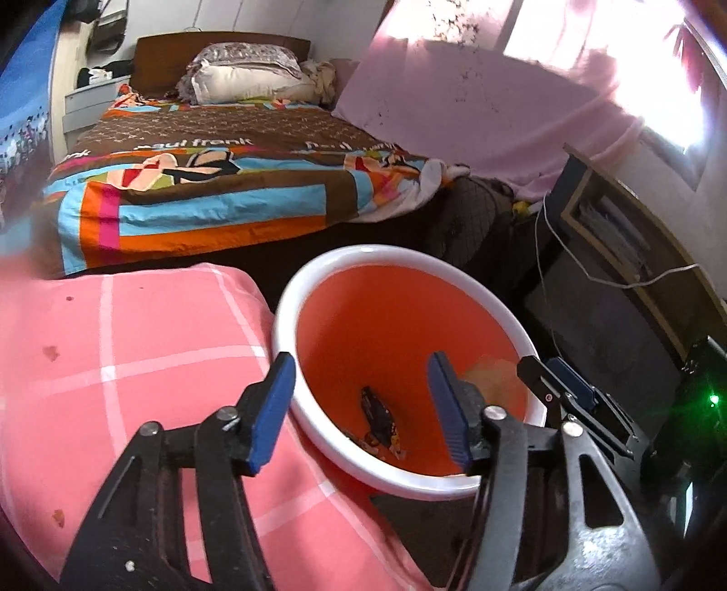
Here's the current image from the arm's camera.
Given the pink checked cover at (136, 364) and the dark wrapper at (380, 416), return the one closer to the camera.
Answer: the pink checked cover
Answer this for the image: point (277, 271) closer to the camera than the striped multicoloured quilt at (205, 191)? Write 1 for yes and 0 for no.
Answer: 0
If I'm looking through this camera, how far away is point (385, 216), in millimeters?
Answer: 605 mm
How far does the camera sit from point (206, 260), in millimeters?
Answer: 435 mm
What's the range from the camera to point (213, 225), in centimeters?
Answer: 43.0 cm
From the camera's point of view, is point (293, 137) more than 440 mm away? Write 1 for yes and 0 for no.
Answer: 1
